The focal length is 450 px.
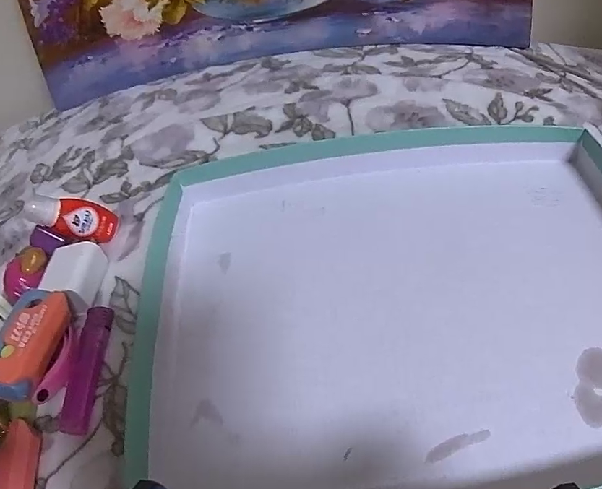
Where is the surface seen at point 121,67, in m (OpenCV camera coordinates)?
(-0.225, -0.232, 0.497)

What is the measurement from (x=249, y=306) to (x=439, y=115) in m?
0.225

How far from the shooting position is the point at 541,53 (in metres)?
0.426

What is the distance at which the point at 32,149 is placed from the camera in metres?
0.478

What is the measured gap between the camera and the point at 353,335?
0.717ft

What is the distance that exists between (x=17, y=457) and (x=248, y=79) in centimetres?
39.3

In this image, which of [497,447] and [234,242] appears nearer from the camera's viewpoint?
[497,447]

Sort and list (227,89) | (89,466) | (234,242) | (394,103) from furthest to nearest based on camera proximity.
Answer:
(227,89)
(394,103)
(234,242)
(89,466)

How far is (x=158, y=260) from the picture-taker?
25.2 cm

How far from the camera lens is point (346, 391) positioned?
7.84 inches

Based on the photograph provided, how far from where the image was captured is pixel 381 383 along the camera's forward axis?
0.651ft

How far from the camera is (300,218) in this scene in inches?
11.09

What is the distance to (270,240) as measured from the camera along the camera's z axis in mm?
273

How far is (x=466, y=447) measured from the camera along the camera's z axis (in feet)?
0.557

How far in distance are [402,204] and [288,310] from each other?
0.331 ft

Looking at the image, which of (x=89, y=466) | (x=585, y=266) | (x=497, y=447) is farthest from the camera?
(x=585, y=266)

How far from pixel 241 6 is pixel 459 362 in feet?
1.430

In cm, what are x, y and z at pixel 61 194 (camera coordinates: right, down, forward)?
(-21.7, -5.7, 36.3)

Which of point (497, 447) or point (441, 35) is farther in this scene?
point (441, 35)

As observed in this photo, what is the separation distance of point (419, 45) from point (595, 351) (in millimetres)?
384

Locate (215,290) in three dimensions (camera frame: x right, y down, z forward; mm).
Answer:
(-50, 25, 256)

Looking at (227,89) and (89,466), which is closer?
(89,466)

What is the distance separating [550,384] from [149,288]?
8.42 inches
